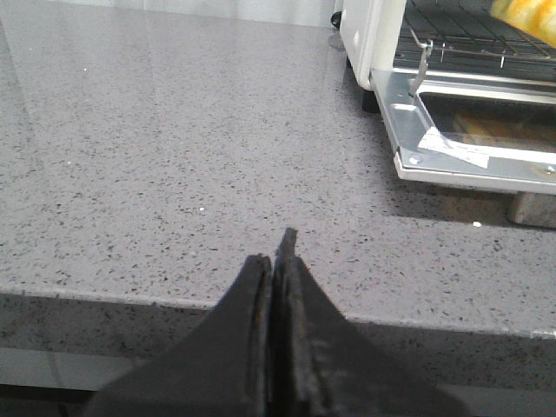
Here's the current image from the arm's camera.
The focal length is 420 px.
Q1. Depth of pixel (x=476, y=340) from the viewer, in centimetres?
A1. 18.4 centimetres

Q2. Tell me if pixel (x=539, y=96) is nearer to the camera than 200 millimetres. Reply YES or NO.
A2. NO

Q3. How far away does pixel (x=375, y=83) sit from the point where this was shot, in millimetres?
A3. 336 millimetres

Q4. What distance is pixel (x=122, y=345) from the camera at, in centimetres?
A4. 19.2 centimetres

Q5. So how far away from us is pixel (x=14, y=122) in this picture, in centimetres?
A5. 31.9 centimetres

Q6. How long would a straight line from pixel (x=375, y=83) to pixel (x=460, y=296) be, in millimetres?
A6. 191 millimetres

